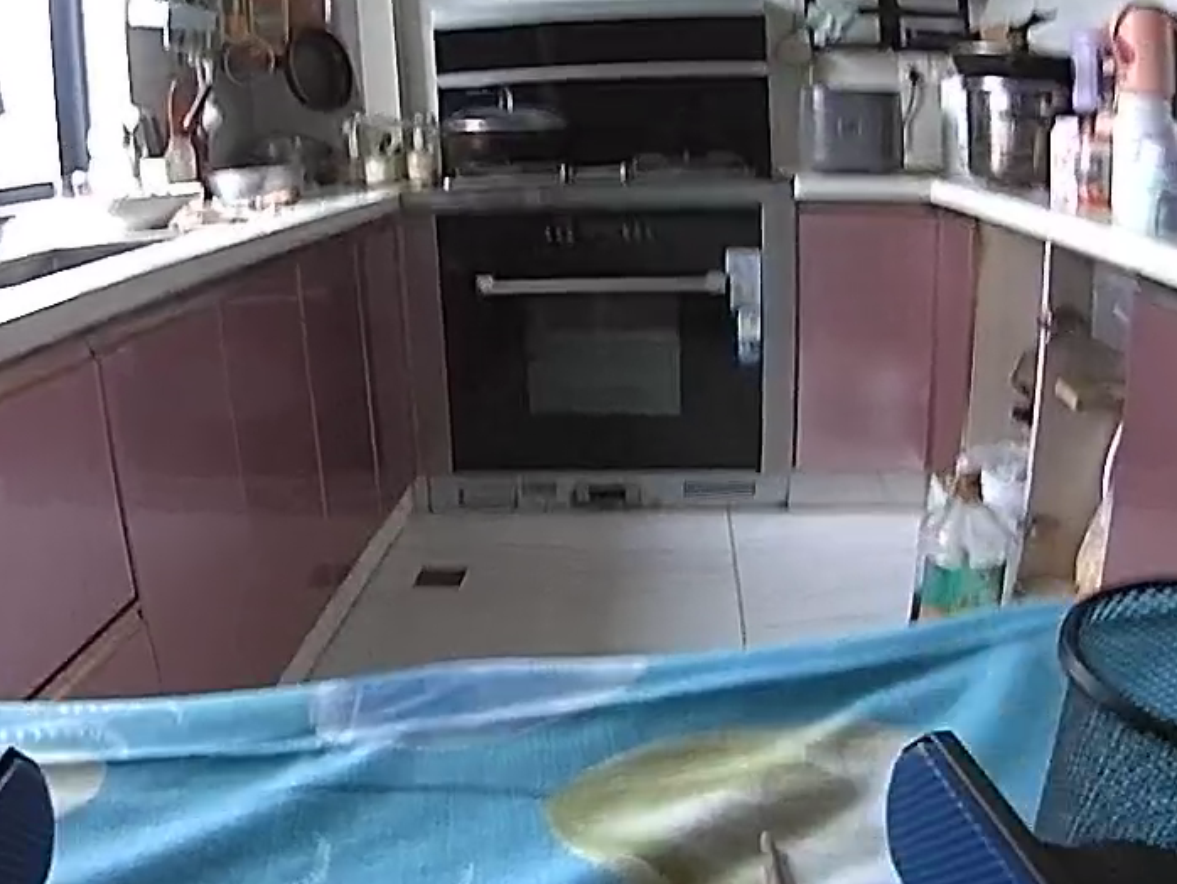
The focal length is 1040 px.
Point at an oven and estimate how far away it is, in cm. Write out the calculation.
Position in the image: (612, 329)
Edge pixels: (444, 343), (791, 343)
Size in the image = 791 - 444 = 347 px
True size ≈ 80.6 cm
Depth = focal length · true size / size in the image = 1040 · 80.6 / 347 = 241.6 cm
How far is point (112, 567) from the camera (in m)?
1.114
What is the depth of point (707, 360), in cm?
234.3
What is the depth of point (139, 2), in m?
2.123
